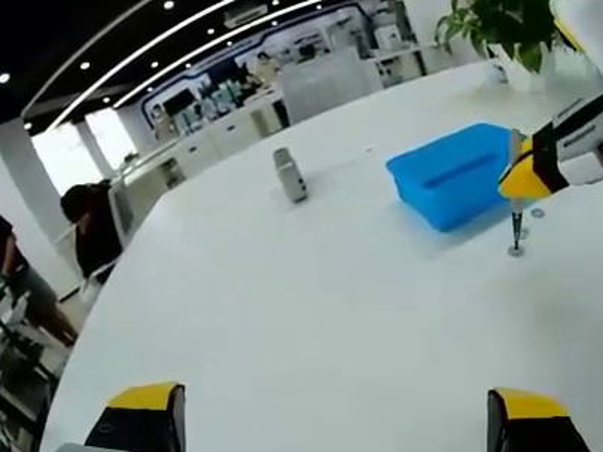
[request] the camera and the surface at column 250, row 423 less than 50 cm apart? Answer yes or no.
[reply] yes
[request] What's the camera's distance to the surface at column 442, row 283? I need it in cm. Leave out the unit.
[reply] 25.8
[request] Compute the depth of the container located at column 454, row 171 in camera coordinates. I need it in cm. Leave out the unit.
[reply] 38.8
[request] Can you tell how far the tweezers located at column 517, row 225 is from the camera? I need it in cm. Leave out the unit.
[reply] 22.4
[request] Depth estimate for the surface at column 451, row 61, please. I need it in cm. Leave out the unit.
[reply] 277.1
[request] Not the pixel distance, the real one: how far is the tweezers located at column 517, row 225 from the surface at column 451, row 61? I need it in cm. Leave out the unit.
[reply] 341.0
